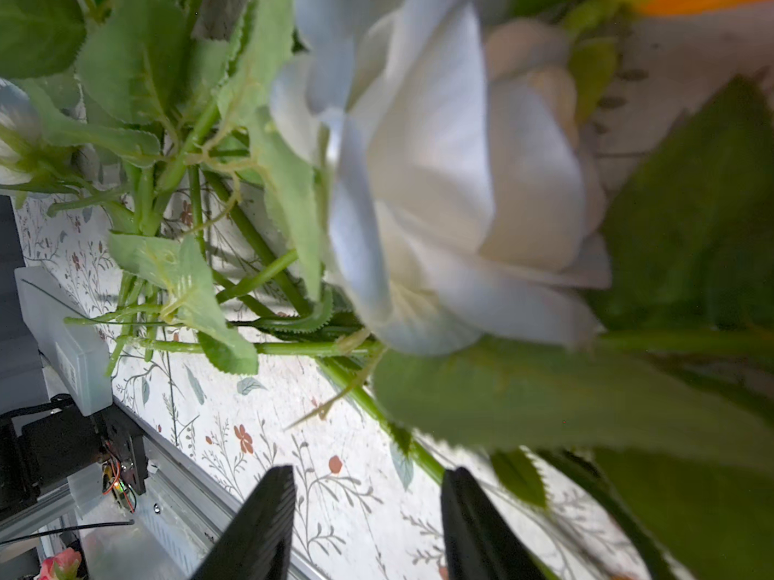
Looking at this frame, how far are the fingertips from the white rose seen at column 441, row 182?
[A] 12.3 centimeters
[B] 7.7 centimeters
B
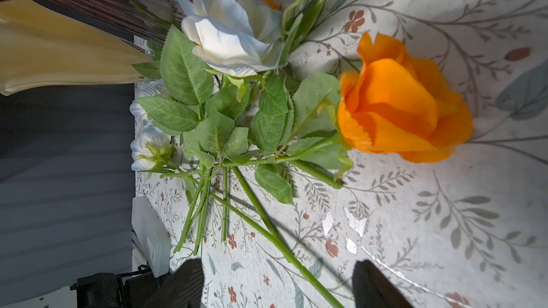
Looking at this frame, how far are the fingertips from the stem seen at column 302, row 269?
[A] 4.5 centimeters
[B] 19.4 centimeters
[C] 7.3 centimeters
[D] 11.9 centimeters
D
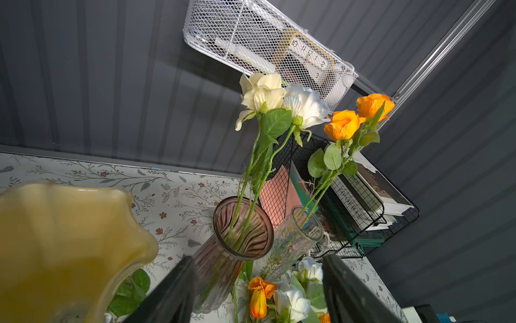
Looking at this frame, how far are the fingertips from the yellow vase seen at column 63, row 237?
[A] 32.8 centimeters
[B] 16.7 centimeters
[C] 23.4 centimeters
C
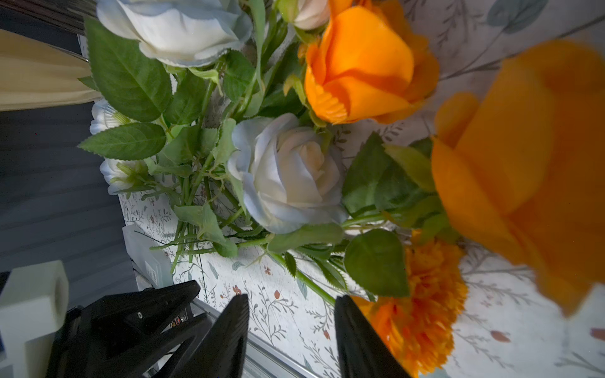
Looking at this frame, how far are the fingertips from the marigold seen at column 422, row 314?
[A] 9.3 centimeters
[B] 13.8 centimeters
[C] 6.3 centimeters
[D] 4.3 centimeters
C
